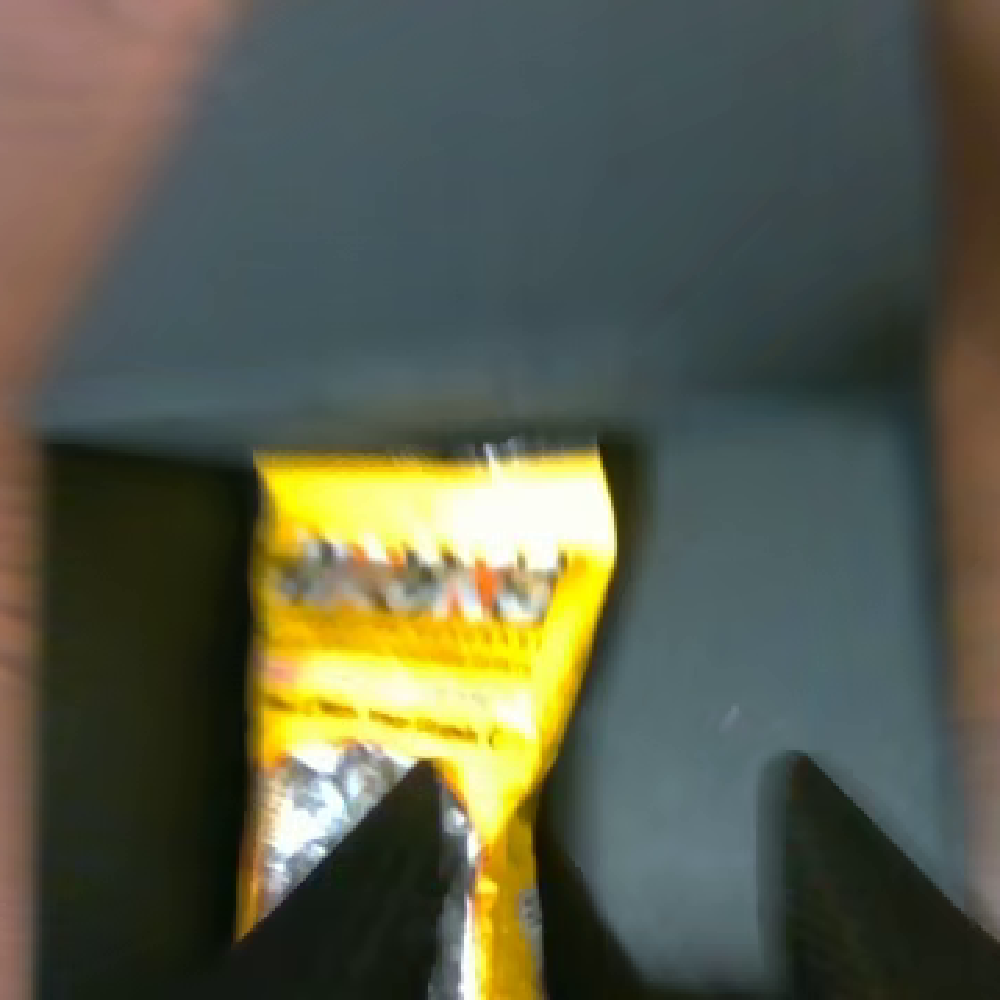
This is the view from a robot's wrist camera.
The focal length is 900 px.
Query: fingertips—the packet near (431, 568) distance?
Result: about 5.8 inches
